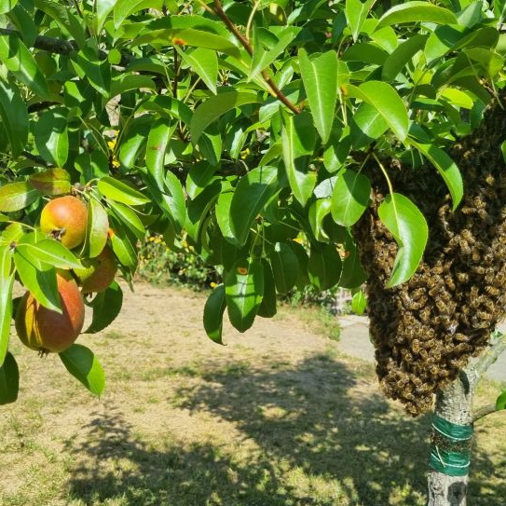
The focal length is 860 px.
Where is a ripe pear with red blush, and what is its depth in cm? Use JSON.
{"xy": [50, 321], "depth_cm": 69.6}
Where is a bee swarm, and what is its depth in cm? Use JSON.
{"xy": [451, 256], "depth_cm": 78.0}
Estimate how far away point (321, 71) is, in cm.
61.6
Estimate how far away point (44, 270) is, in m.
0.636
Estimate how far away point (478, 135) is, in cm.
75.0
